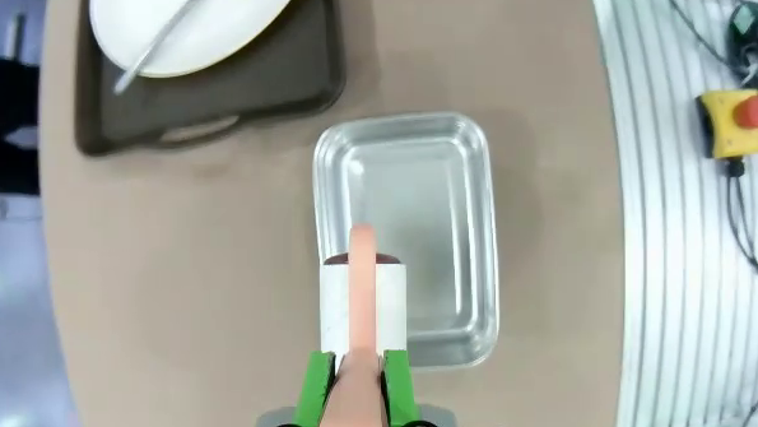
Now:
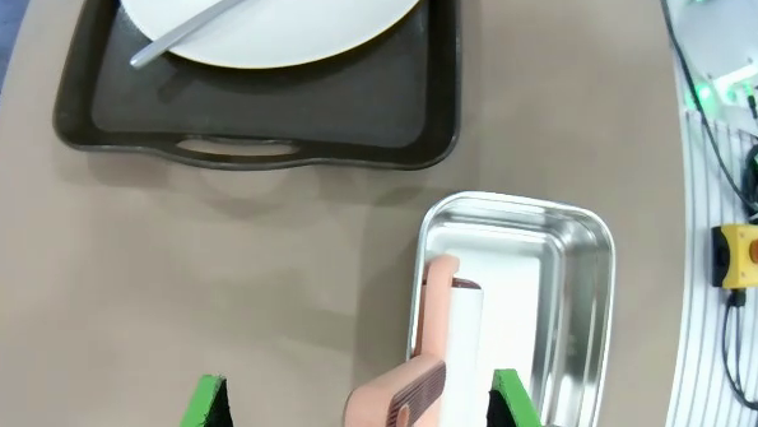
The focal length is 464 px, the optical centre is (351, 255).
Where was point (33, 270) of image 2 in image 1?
[88, 249]
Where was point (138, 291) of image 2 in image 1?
[157, 246]
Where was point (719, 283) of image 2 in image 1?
[711, 154]
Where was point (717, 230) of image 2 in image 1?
[699, 99]
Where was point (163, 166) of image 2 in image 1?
[154, 156]
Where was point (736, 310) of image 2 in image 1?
[736, 181]
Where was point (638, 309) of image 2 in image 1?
[564, 189]
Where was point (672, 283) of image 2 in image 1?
[600, 160]
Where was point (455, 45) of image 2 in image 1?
[335, 5]
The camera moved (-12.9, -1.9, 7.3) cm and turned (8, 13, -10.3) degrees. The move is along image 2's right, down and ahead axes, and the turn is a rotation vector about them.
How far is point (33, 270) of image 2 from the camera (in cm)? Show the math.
Match in image 1: (88, 249)
Lens distortion: too large to triangulate
Depth by eye ≈ 29.0 cm
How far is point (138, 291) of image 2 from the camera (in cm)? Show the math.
Match in image 1: (157, 246)
Lens distortion: too large to triangulate
Depth by eye ≈ 29.4 cm
